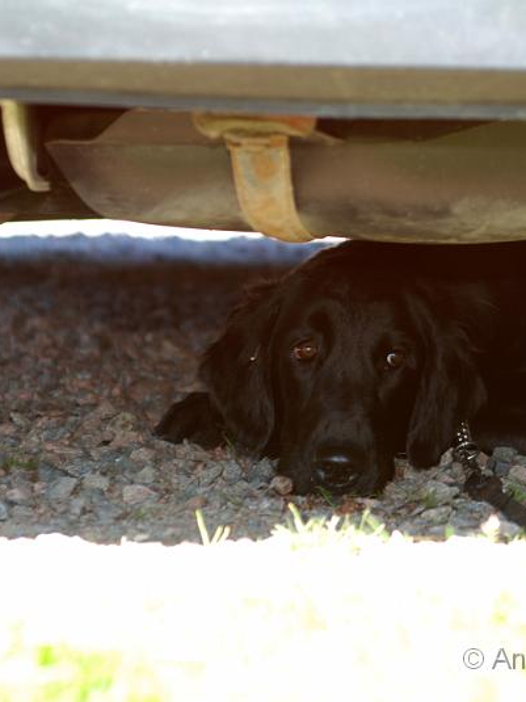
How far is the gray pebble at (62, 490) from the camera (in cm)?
276.8
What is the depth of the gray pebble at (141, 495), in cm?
275.0
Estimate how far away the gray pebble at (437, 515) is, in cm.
267.2
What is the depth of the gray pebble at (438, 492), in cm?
284.0
